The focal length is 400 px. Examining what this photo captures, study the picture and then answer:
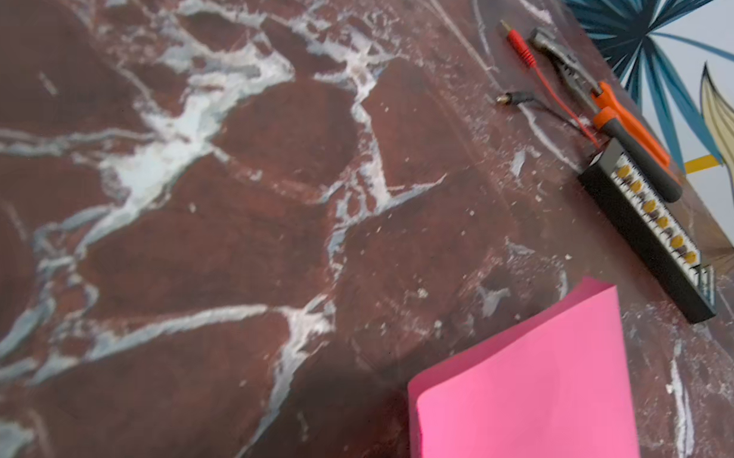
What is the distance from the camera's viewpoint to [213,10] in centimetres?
18.6

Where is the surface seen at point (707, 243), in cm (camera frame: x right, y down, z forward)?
(37.5, 1.4, 39.5)

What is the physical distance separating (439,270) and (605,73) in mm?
453

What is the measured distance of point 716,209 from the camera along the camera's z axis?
0.491 m

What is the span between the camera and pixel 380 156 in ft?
0.633

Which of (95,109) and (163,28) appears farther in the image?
(163,28)

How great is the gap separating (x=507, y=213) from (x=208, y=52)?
160 mm

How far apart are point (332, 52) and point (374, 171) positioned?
6.8 centimetres

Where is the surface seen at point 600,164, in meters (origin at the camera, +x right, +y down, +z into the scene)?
(0.174, -0.045, 0.283)

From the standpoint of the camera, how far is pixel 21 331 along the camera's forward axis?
0.331ft

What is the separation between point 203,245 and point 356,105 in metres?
0.104

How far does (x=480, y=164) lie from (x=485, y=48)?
0.428ft

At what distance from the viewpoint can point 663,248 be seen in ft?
0.903

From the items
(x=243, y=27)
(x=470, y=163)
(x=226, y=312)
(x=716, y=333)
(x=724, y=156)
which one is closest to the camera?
(x=226, y=312)

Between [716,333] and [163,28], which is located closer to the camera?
[163,28]

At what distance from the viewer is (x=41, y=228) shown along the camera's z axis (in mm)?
114

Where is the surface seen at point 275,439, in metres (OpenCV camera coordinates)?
(-0.025, 0.056, 0.112)

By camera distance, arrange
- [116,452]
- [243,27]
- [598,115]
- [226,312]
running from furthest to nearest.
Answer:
[598,115] > [243,27] > [226,312] > [116,452]

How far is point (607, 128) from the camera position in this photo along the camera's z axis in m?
0.358

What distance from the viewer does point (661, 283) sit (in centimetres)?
28.3

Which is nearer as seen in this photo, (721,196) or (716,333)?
(716,333)

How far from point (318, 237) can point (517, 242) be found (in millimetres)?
119

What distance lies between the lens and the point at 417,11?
287mm
